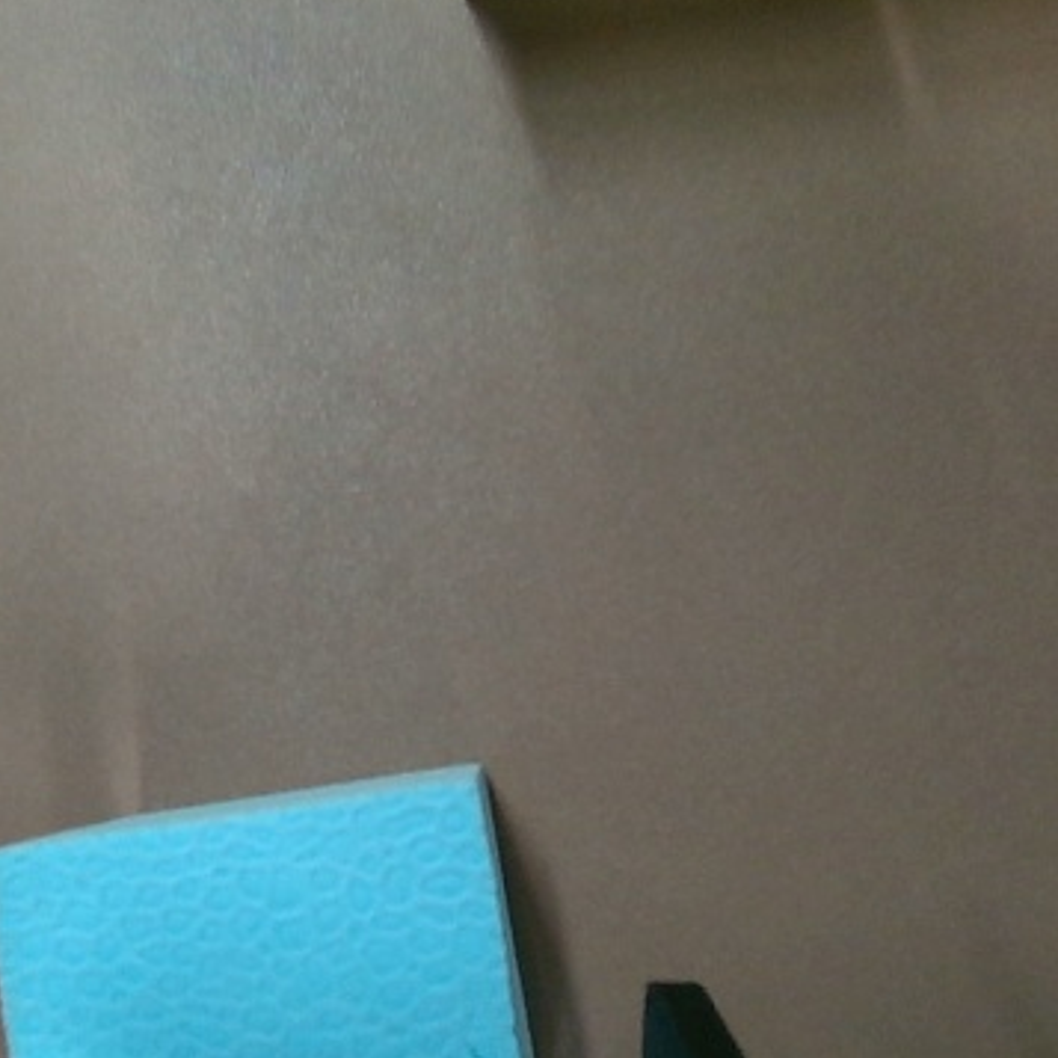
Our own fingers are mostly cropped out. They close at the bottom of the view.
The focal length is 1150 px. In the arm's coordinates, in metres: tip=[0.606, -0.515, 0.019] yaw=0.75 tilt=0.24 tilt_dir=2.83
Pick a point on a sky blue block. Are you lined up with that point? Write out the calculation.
Sky blue block: at (262, 997)
Where the gripper would land: (307, 1042)
Offset right in the picture ≈ 0.002 m
Offset up in the picture ≈ 0.014 m
Picture right, in the arm's axes = (cos(yaw), sin(yaw)) = (cos(0.75), sin(0.75)) = (0.732, 0.682)
Picture up, in the arm's axes = (-sin(yaw), cos(yaw)) = (-0.682, 0.732)
Move = offset right × picture right + offset up × picture up = 0.002 × (0.732, 0.682) + 0.014 × (-0.682, 0.732) = (-0.008, 0.012) m
Goal = tip + move = (0.606, -0.515) + (-0.008, 0.012) = (0.598, -0.503) m
Distance to move = √((-0.008)² + 0.012²) = 0.014 m
Lined up (within 0.02 m)? 0.014 < 0.02, so yes
